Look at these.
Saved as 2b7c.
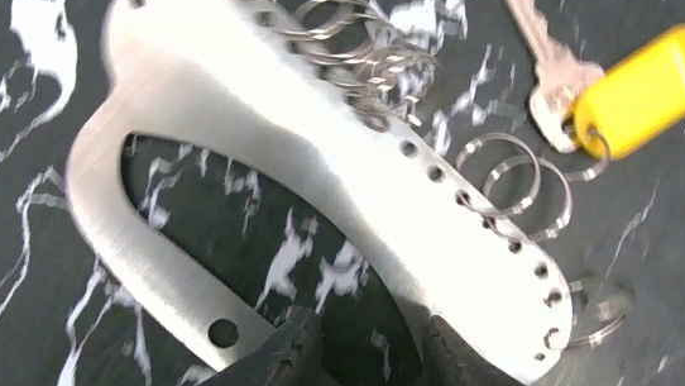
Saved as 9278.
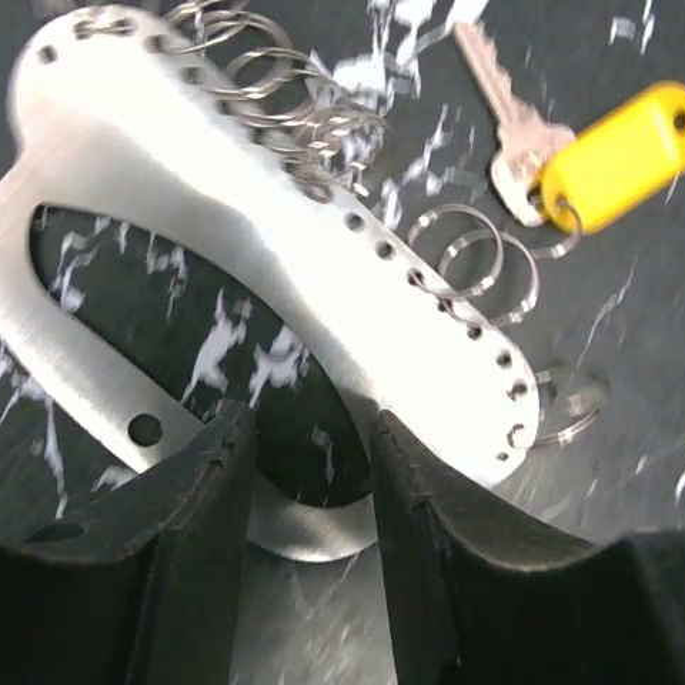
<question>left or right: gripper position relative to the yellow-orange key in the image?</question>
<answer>Left.</answer>
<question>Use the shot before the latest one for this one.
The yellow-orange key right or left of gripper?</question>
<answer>Right.</answer>
